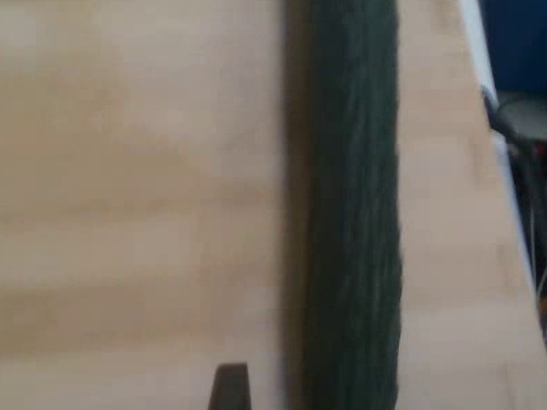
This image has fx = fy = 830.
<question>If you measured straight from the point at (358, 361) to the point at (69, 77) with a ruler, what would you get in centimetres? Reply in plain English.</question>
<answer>16.2 cm or so.</answer>
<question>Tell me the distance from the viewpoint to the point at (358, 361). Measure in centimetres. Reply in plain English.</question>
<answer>Close to 29.2 cm.</answer>
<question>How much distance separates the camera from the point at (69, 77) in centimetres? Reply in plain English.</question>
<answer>The depth is 33.8 cm.</answer>
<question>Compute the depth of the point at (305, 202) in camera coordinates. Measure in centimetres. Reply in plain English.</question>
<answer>The point at (305, 202) sits about 33.5 cm away.</answer>
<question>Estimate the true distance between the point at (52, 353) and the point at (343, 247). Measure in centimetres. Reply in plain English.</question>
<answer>I'd say 11.2 cm.</answer>
